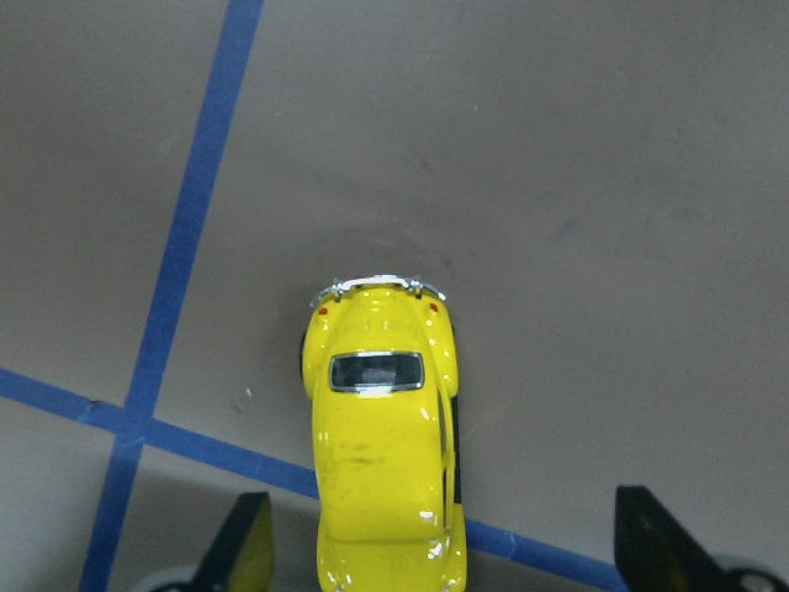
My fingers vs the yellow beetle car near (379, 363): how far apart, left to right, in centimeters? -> 1.7 cm to the left
